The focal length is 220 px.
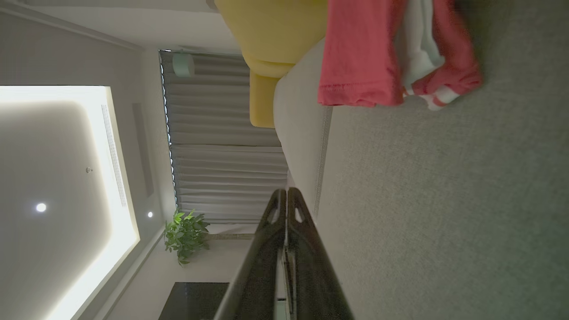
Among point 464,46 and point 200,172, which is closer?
point 464,46

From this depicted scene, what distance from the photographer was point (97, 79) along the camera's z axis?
2.357 meters

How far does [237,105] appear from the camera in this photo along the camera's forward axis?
3.518 meters

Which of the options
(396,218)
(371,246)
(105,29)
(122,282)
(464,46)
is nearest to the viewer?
(464,46)

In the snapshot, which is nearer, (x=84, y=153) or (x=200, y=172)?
(x=84, y=153)

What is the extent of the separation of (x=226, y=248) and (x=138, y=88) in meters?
2.777

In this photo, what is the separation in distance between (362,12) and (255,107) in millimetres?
2725

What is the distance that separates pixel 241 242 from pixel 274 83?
2564 millimetres

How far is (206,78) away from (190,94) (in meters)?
0.365

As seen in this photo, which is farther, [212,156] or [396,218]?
[212,156]

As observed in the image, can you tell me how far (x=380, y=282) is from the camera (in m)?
0.196

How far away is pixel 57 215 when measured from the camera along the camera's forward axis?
2.123m

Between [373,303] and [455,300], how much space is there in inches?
3.66

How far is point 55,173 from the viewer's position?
2078mm

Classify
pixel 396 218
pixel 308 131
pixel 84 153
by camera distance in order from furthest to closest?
pixel 84 153, pixel 308 131, pixel 396 218

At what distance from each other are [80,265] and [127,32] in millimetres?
2619

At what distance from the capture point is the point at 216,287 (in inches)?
110.50

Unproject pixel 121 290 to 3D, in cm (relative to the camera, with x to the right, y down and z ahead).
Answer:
(-209.0, 143.9, 272.3)

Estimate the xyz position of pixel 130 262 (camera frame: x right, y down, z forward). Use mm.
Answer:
(-2263, 1244, 3146)

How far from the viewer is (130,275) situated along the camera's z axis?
2.962 m

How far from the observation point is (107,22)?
1.808m

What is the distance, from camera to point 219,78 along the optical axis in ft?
10.999

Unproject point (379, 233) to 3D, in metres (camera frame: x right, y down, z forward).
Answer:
(0.087, 0.052, 0.201)
